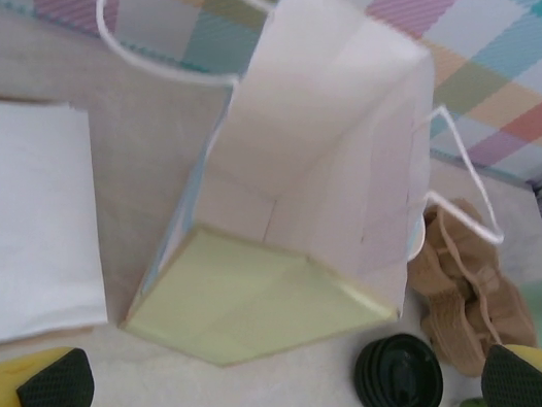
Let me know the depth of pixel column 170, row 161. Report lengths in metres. 0.474 metres.
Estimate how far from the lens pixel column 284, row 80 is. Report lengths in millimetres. 337 millimetres.
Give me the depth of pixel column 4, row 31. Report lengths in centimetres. 45.2 centimetres.
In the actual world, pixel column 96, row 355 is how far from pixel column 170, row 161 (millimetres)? 221 millimetres.
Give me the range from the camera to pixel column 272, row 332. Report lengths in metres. 0.262 metres.
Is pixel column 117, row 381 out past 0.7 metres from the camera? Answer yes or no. No.
